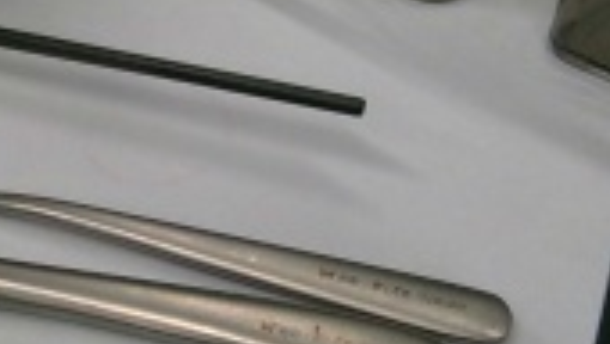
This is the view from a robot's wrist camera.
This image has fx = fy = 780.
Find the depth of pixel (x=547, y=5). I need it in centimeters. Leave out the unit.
24.2
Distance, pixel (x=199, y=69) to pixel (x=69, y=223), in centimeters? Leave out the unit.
5.6
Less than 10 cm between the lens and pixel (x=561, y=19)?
no
